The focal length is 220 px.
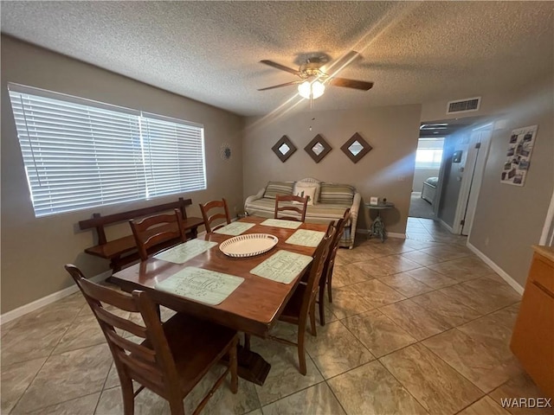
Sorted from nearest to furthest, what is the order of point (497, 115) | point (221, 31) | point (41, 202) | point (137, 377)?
1. point (137, 377)
2. point (221, 31)
3. point (41, 202)
4. point (497, 115)

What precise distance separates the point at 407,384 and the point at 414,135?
3.69 m

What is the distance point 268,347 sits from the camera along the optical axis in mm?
1676

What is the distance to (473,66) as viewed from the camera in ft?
7.22

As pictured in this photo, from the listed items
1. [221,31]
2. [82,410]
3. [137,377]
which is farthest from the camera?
[221,31]

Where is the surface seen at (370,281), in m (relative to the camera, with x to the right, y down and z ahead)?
(1.10, 0.87, 2.60)

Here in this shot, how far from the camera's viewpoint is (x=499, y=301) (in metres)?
2.23

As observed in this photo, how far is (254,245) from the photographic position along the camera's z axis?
1695 mm

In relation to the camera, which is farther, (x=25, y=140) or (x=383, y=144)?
(x=383, y=144)

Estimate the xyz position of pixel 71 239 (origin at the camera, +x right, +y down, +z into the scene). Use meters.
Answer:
(-2.13, 0.34, 2.29)

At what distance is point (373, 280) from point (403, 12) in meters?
2.45

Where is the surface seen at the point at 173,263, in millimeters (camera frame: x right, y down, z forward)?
(-666, 360, 1427)

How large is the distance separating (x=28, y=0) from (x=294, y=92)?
264 cm

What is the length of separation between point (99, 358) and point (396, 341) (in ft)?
7.29

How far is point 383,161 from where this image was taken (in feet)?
13.3

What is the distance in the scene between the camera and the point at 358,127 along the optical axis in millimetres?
4113

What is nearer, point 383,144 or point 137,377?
point 137,377

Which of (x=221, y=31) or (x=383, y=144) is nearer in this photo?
(x=221, y=31)

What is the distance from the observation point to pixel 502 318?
1986 mm

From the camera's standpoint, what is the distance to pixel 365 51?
1952mm

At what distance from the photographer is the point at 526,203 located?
2398mm

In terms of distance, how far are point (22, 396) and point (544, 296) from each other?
10.3 ft

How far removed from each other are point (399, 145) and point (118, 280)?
4334 mm
